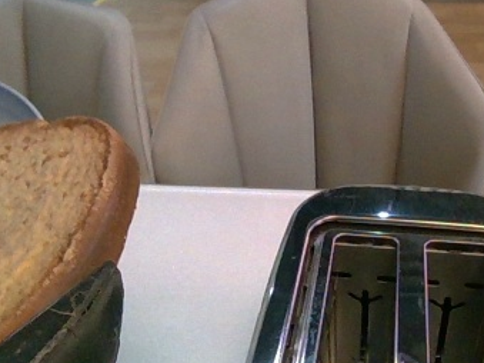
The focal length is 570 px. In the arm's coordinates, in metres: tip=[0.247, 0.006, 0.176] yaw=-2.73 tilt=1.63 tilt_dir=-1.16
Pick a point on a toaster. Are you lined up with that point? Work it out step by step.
Toaster: pixel (409, 352)
Going straight down, the gripper lands: below the image
Error right in the image ≈ 0.034 m
Error up in the image ≈ 0.116 m
Image right, in the arm's axes = (cos(yaw), sin(yaw)) = (cos(-2.73), sin(-2.73)) = (-0.916, -0.400)
Image up, in the arm's axes = (-sin(yaw), cos(yaw)) = (0.400, -0.916)
Move = error right × image right + error up × image up = 0.034 × (-0.916, -0.400) + 0.116 × (0.400, -0.916) = (0.015, -0.120) m
Goal = tip + move = (0.247, 0.006) + (0.015, -0.120) = (0.262, -0.114) m
Length of the move = √(0.015² + (-0.120)²) = 0.121 m
Lined up (within 0.02 m)? 0.121 ≥ 0.02, so no
